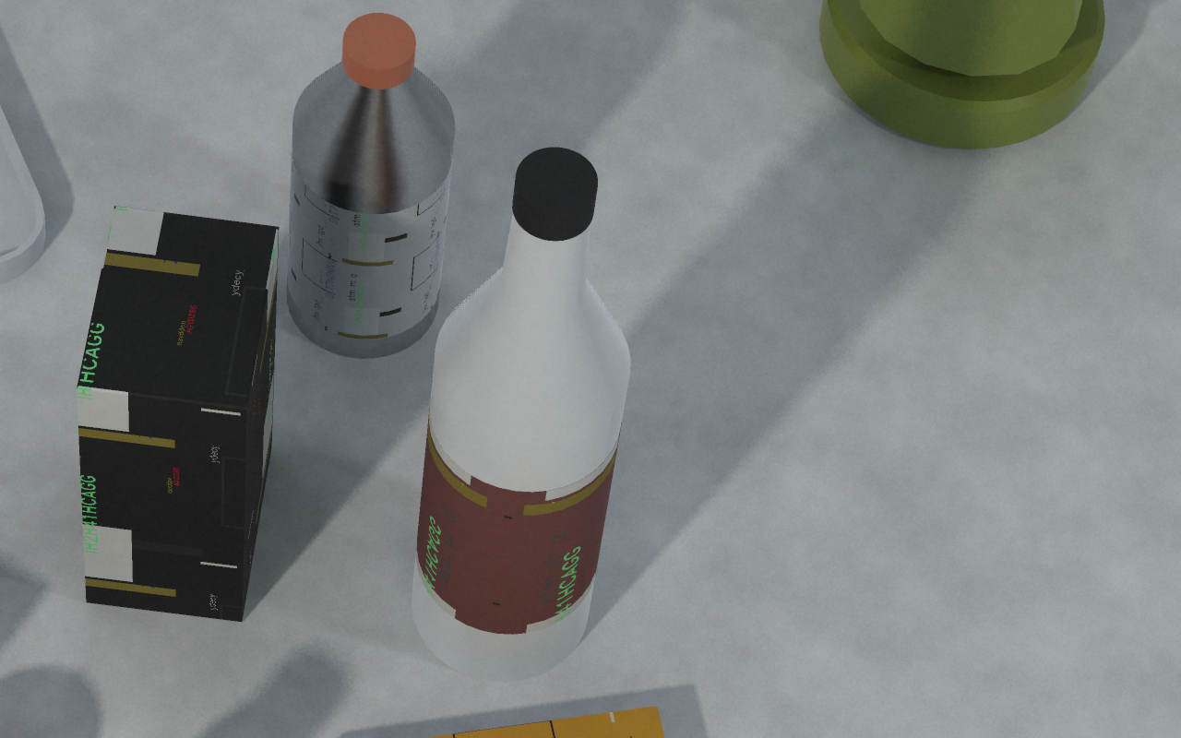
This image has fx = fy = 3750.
(1) So how far away from us is the spot at pixel [208, 145] in this picture? I need it in meters. Format: JSON
Solution: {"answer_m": 1.73}
(2) Camera-wise, the spot at pixel [637, 371] or the box at [177, 411], which is closer? Format: JSON
Solution: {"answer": "box at [177, 411]"}
(3) Work out how far the bottle at [369, 196] is from the camera's viewpoint. I need it in meters. Format: JSON
Solution: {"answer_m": 1.57}
(4) How much distance separates the camera from the spot at pixel [614, 94]? I need it in meters. Format: JSON
Solution: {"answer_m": 1.77}
(5) distance from camera to the spot at pixel [1094, 59]? I need it in meters. Format: JSON
Solution: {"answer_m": 1.76}
